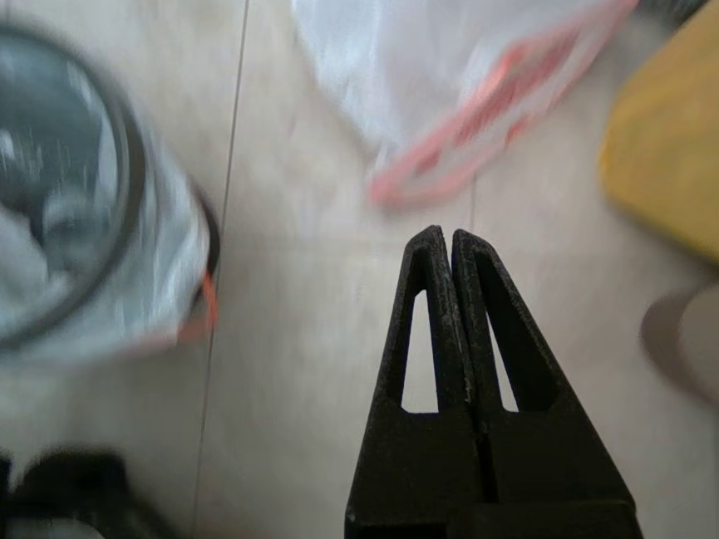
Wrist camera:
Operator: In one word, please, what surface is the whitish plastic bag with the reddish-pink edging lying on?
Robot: Floor
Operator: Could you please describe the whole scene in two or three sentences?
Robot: The camera looks down at a pale tiled floor, with the black jaws of a gripper in focus at the bottom. A round bin-like container with a grey rim and a plastic liner is on the left, and a whitish plastic bag with reddish-pink edging lies at the top. A blurry yellow object and a rounded beige object are at the right edge.
Operator: From the camera, how far is the point seen at x=133, y=174 (cm)? Answer in JSON.
Robot: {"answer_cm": 42.3}
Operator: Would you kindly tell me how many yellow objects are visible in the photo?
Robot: There is one yellow object visible.
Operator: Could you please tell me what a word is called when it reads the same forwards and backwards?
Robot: A word that reads the same forwards and backwards is called a palindrome.
